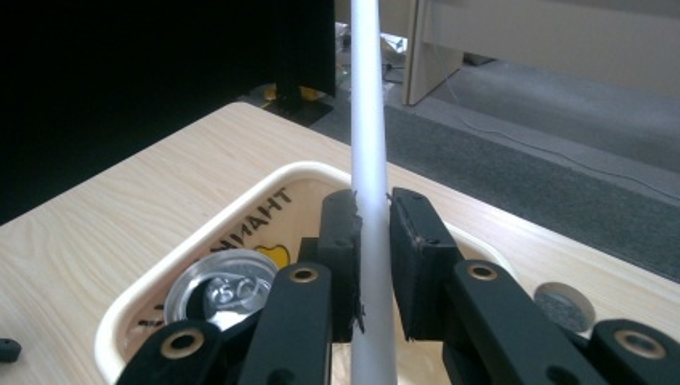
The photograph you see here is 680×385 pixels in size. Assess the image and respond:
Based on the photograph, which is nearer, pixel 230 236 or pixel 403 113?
pixel 230 236

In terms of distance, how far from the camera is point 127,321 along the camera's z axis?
167 millimetres

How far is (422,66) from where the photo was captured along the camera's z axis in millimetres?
1687

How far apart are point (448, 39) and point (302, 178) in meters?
1.531

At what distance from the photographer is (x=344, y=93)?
6.078ft

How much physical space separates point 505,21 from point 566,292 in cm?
133.4

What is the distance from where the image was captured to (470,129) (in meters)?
1.605

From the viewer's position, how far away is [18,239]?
1.283 ft

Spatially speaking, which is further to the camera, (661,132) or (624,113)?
(624,113)

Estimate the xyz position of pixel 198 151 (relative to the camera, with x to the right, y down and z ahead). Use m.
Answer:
(-0.202, -0.058, 0.498)

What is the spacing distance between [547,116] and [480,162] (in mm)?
531

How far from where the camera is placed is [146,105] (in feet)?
3.552

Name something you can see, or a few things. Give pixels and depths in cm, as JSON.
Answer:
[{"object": "straw", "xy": [366, 145], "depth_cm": 11.2}]

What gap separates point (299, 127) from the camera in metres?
0.532

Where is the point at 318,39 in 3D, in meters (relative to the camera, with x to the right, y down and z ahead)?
(-0.090, -0.652, 1.483)

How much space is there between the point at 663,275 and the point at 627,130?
0.802m

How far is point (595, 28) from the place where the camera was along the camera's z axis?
1.173m

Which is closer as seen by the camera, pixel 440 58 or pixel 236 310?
pixel 236 310
